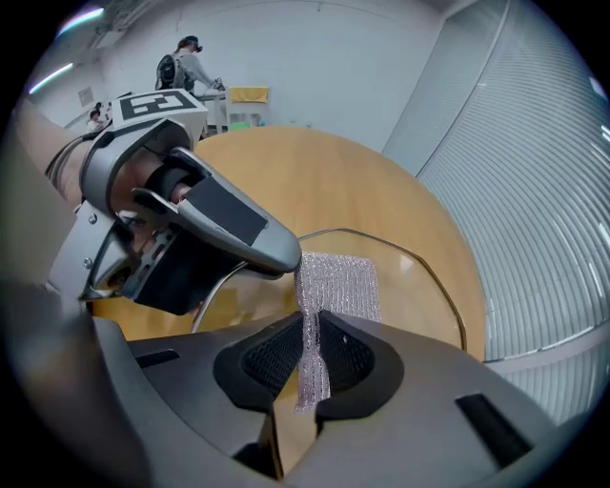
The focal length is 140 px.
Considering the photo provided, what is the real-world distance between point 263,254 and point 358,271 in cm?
8.7

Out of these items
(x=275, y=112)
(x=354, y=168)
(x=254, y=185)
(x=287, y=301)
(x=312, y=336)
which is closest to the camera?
(x=312, y=336)

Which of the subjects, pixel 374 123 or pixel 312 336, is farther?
pixel 374 123

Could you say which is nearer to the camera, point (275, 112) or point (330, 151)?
point (330, 151)

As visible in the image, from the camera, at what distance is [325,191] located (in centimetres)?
28.9

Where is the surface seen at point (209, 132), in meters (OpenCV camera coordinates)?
(-1.405, -1.521, 1.461)

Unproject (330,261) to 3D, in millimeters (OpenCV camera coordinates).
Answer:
(17, 17, 127)

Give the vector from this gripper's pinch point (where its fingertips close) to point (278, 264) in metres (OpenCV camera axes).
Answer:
(-0.015, -0.038, -0.007)

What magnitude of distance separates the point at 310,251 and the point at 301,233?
0.031 meters

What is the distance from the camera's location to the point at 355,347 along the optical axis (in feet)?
0.215

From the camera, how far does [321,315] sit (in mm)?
101

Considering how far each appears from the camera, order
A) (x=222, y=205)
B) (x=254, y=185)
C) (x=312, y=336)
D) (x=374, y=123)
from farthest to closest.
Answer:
(x=374, y=123)
(x=254, y=185)
(x=312, y=336)
(x=222, y=205)

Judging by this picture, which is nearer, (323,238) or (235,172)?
(323,238)

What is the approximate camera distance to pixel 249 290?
0.516 feet

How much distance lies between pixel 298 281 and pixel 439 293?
0.296m

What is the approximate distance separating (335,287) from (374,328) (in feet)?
0.166

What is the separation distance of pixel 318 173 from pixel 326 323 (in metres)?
0.314

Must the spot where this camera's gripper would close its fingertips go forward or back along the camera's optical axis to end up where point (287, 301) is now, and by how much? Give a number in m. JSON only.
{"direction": "forward", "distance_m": 0.055}

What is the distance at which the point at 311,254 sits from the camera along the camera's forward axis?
126mm

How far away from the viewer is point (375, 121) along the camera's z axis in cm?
134.2

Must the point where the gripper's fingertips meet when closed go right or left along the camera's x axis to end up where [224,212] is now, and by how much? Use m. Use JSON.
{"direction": "left", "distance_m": 0.044}

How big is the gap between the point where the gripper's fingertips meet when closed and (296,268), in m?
0.035

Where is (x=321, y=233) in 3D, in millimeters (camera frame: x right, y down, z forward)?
(17, -14, 227)

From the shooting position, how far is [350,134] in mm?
1594

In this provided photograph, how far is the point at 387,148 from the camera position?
139.7 centimetres

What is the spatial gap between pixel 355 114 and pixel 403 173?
61.66 inches

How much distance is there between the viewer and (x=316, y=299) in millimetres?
116
